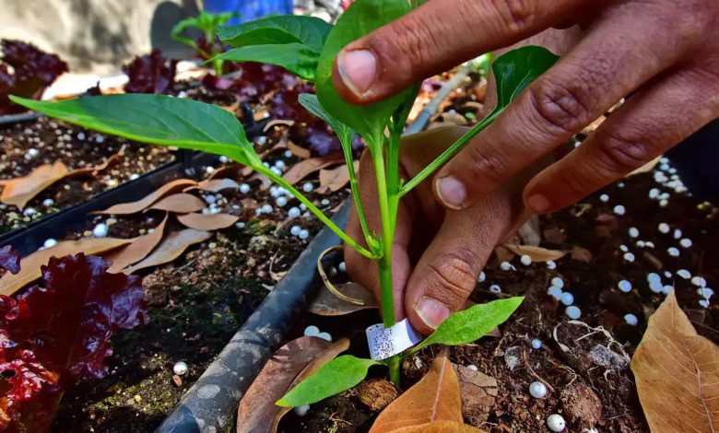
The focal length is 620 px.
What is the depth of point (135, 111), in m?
0.17
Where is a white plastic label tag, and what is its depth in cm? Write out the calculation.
Position in the image: (391, 339)
Edge pixels: (370, 345), (418, 333)
Apparent size = √((418 - 370)² + (345 - 333)²) = 49 px
Actual size ≈ 2.0 cm
Depth = focal length × actual size / apparent size = 620 × 2.0 / 49 = 25.3 cm
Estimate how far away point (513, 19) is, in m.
0.19
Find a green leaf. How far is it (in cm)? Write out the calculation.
Position in the image: (156, 122)
Edge pixels: (10, 96), (246, 138)
Apparent size = √((246 - 10)² + (138 - 96)²) = 240 px
Actual size ≈ 6.8 cm
Depth = focal length × actual size / apparent size = 620 × 6.8 / 240 = 17.6 cm
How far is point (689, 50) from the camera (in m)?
0.20
